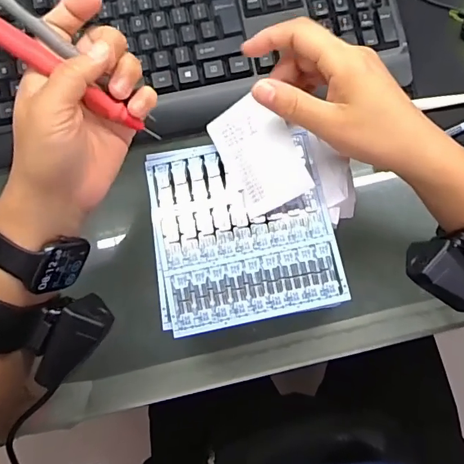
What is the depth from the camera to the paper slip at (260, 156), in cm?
33.5
